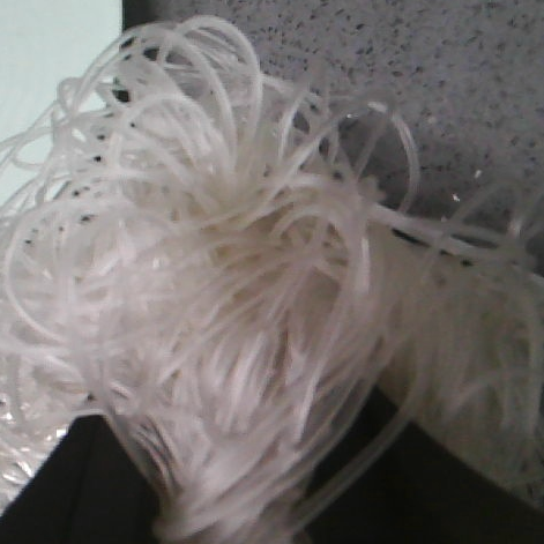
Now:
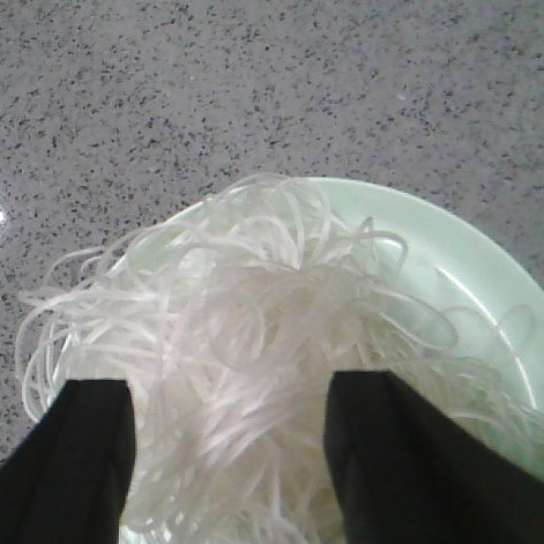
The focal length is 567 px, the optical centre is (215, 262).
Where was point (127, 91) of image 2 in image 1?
out of view
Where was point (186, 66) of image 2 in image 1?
out of view
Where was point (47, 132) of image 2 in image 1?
out of view
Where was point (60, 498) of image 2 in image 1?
on the gripper
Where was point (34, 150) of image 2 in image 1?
out of view
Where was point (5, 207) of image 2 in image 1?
out of view
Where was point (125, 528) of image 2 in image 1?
out of view
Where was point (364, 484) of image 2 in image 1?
on the gripper
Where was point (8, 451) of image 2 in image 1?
out of view
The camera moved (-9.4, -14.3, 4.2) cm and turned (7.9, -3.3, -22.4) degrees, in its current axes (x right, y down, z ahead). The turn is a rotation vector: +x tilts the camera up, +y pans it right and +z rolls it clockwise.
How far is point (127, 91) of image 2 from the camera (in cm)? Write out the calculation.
Same point in image 1: out of view, so can't triangulate
Depth ≈ 28.1 cm
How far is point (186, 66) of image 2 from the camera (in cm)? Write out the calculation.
Same point in image 1: out of view, so can't triangulate
Depth ≈ 27.9 cm
